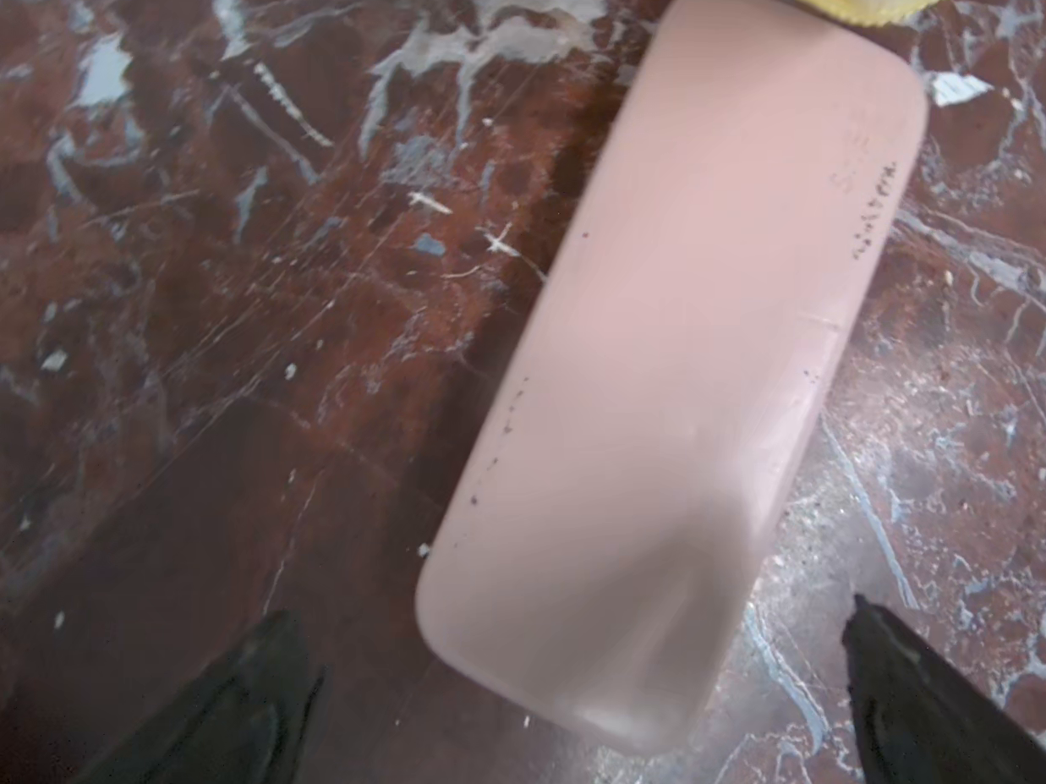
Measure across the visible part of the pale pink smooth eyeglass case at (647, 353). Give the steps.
True span ≈ 6.7 cm
Opposite edges: (535, 307), (814, 422)
Span in the image = sqrt((814 - 535)^2 + (422 - 307)^2) = 302 px
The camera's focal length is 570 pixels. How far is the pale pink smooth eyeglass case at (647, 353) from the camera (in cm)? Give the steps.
Depth = focal length * true span / span in the image = 570 * 6.7 / 302 = 12.6 cm
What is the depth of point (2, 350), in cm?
15.8
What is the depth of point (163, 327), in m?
0.16
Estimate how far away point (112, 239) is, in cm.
16.1
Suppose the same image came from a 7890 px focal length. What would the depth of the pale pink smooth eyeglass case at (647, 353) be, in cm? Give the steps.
Depth = focal length * true span / span in the image = 7890 * 6.7 / 302 = 175.0 cm
